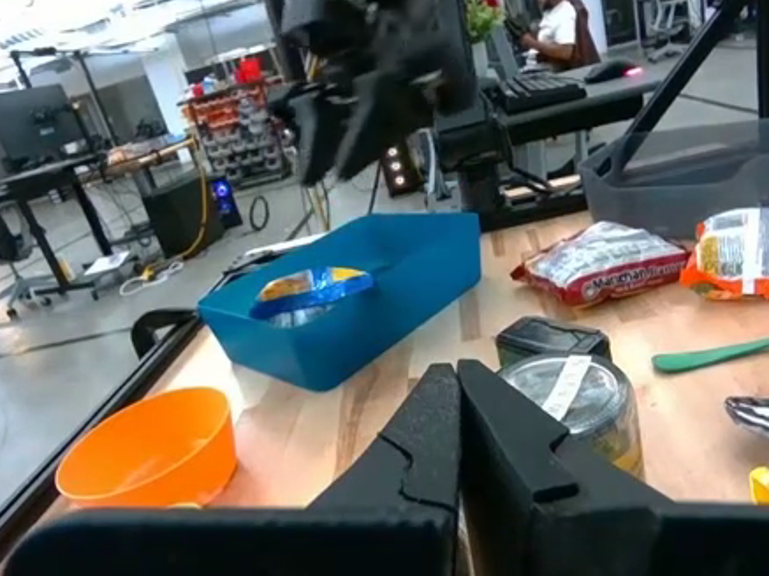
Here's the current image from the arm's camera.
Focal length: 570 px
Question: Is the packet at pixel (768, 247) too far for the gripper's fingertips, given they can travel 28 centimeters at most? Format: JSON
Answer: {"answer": true}

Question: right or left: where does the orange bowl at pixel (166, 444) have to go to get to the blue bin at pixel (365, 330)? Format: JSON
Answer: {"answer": "right"}

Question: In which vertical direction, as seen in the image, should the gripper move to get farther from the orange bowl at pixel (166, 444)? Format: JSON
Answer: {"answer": "up"}

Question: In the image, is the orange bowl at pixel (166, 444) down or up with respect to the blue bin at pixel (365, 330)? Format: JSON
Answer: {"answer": "down"}

